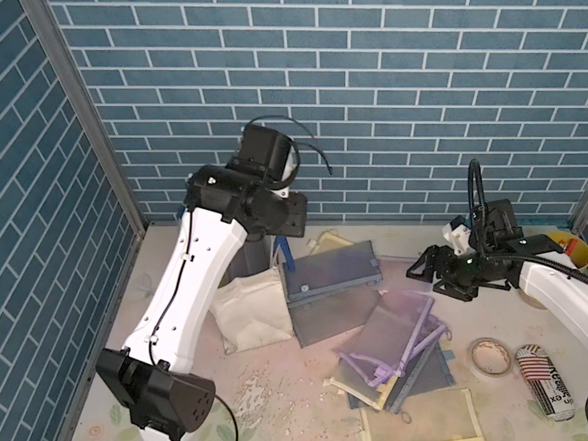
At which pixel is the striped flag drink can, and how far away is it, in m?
(539, 372), 0.927 m
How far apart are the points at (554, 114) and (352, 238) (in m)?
0.546
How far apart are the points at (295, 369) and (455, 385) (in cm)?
33.3
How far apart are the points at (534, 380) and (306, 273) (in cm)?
56.6
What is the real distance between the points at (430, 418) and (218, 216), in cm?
60.7
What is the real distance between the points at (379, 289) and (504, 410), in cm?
37.0
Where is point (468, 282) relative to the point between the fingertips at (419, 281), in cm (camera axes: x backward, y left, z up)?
10.7, -6.7, 0.3
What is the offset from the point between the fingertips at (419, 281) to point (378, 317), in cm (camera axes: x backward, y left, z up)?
-12.8, 7.0, -8.4
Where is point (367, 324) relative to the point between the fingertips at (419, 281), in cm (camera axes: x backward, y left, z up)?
-10.5, 9.7, -9.8
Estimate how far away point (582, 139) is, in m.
1.076
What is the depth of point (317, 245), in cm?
117.4
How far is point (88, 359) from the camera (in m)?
1.025
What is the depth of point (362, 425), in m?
0.884
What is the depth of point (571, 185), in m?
1.183
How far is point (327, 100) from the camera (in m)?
0.992
